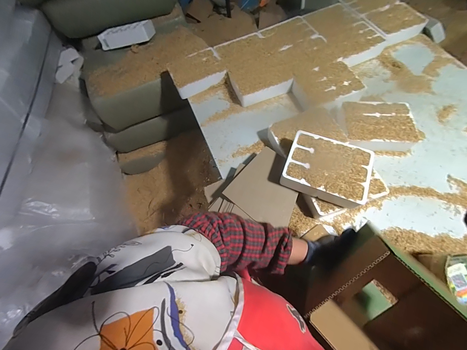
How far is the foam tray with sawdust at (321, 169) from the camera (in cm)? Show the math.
Edges: (287, 156), (370, 183)
Physical size ≈ 28.1 cm
Size in the image = √((370 − 287)² + (183 − 156)²) = 87 px
Focal length ≈ 200 px
Depth = focal length × physical size / size in the image = 200 × 28.1 / 87 = 64.6 cm
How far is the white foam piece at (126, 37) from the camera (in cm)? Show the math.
Edges: (99, 42), (154, 29)
Physical size ≈ 33.5 cm
Size in the image = √((154 − 99)² + (42 − 29)²) = 57 px
Depth = focal length × physical size / size in the image = 200 × 33.5 / 57 = 117.5 cm
